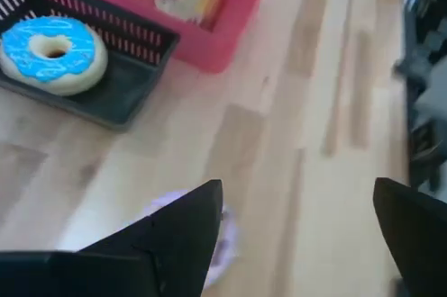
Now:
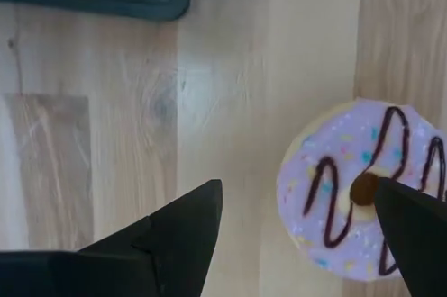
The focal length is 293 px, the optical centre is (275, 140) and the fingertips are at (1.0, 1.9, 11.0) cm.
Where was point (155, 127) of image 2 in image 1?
[77, 180]
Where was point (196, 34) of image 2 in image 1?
[125, 144]
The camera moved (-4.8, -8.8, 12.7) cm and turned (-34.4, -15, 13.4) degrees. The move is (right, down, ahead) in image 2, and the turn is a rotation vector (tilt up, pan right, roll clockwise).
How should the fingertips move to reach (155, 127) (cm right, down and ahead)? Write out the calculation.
Same point in image 1: (77, 180)
Lens distortion: small
Corrected for the turn = (77, 180) rotated by (34.4, 15, -13.4) degrees = (160, 37)
Parallax in y = 37 - 127 = -90 px
Pixels from centre = 37 - 140 = -103 px
Depth = (focal length × move down - pixels from centre × move ahead) / parallax = (293 × (-8.8) - (-103) × 12.7) / (-90) = (-2578.4 - (-1308.1)) / (-90) = -1270.3 / (-90) = 14.1 cm
Right of the camera = (x - centre x) × depth / focal length = (155 - 275) × 14.1 / 293 = -5.8 cm
Down from the camera = (y - centre y) × depth / focal length = (127 - 140) × 14.1 / 293 = -0.6 cm
From the fingertips = (right, down, depth) - fingertips = (-5.8, -0.6, 14.1) - (1.0, 1.9, 11.0) = (-6.8, -2.5, 3.1) cm
Between the fingers? no
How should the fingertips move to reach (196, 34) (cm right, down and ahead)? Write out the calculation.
Same point in image 1: (125, 144)
Lens distortion: small
Corrected for the turn = (125, 144) rotated by (34.4, 15, -13.4) degrees = (182, -13)
Parallax in y = -13 - 34 = -47 px
Pixels from centre = -13 - 140 = -153 px
Depth = (focal length × move down - pixels from centre × move ahead) / parallax = (293 × (-8.8) - (-153) × 12.7) / (-47) = (-2578.4 - (-1943.1)) / (-47) = -635.3 / (-47) = 13.5 cm
Right of the camera = (x - centre x) × depth / focal length = (196 - 275) × 13.5 / 293 = -3.6 cm
Down from the camera = (y - centre y) × depth / focal length = (34 - 140) × 13.5 / 293 = -4.9 cm
From the fingertips = (right, down, depth) - fingertips = (-3.6, -4.9, 13.5) - (1.0, 1.9, 11.0) = (-4.6, -6.8, 2.5) cm
Between the fingers? no
